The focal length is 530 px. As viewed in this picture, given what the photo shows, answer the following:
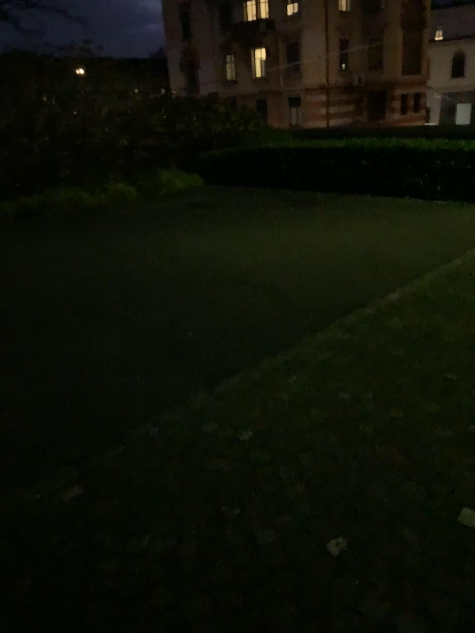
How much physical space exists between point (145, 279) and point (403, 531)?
3.45 meters

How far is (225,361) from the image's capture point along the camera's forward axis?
319 centimetres

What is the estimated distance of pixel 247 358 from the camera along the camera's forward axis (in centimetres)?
320

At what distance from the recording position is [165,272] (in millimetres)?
4977

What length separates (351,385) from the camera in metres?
2.81

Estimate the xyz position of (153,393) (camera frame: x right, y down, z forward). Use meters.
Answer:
(-0.45, 0.45, 2.88)

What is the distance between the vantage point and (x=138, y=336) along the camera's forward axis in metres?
3.63

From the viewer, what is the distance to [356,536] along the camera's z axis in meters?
1.83

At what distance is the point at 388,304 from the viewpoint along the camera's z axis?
3.91m

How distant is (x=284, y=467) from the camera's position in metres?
2.21

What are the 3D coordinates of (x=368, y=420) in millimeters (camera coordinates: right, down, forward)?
(621, 521, 2494)

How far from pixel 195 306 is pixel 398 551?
8.62 feet

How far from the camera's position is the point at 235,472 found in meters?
2.20

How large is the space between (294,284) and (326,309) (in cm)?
63

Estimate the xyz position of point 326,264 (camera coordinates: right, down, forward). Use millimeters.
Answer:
(837, -418, 4926)

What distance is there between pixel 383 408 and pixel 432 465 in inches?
17.9

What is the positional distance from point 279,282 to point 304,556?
9.75ft
